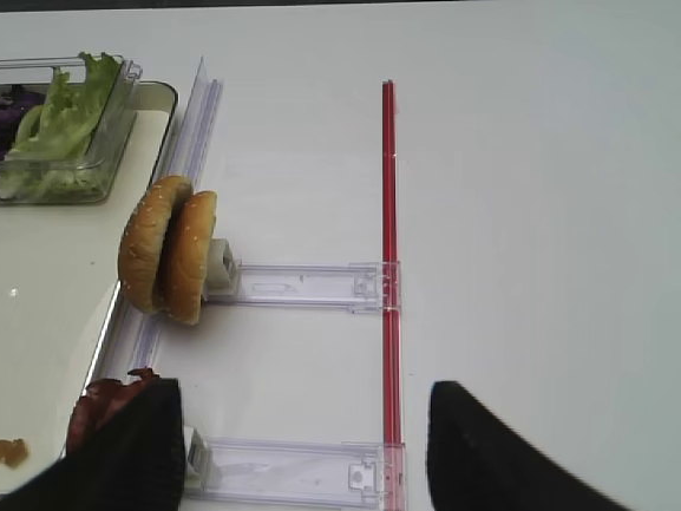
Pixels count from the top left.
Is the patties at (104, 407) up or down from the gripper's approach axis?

Move down.

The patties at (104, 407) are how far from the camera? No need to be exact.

The depth is 30 cm.

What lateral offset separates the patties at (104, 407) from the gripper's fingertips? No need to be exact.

My estimate is 10 cm left.

